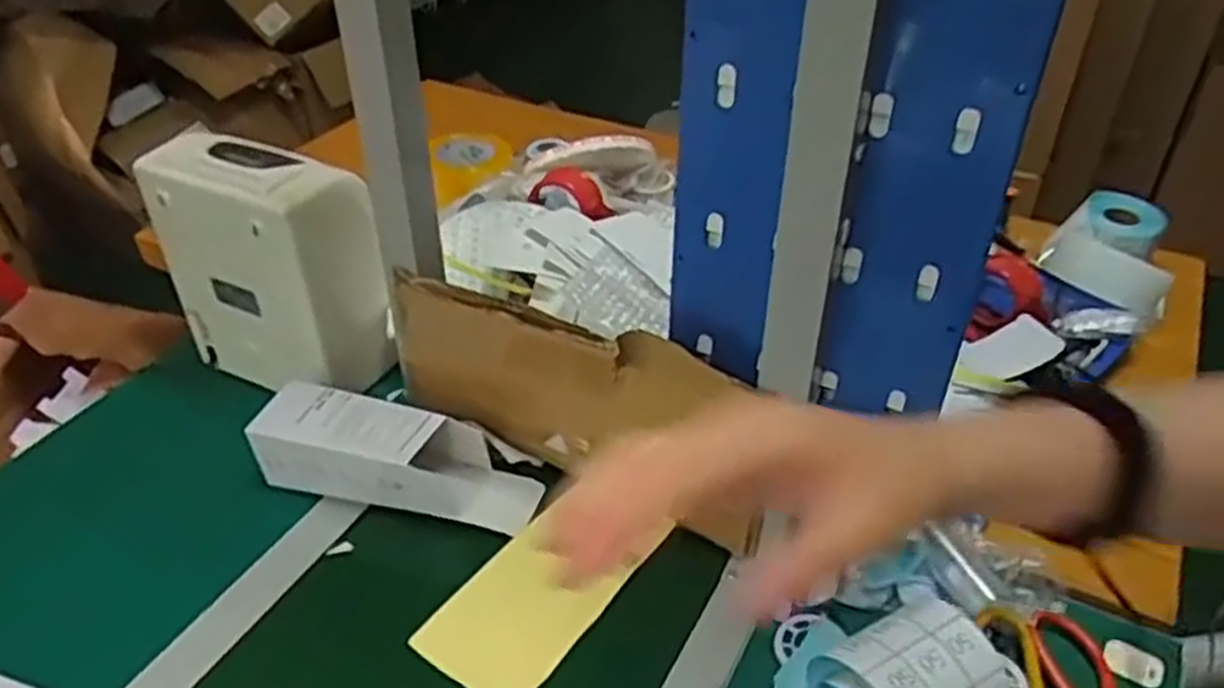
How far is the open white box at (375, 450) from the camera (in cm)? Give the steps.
Edge pixels: (246, 425), (544, 487)
Physical size ≈ 27.1 cm
Size in the image = sqrt((544 - 246)^2 + (487 - 425)^2) = 304 px
Focal length ≈ 910 px
Distance = focal length * physical size / size in the image = 910 * 27.1 / 304 = 81.1 cm
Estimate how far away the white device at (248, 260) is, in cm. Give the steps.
Edge pixels: (134, 162), (394, 362)
Physical size ≈ 31.6 cm
Size in the image = sqrt((394 - 134)^2 + (362 - 162)^2) = 328 px
Distance = focal length * physical size / size in the image = 910 * 31.6 / 328 = 87.7 cm
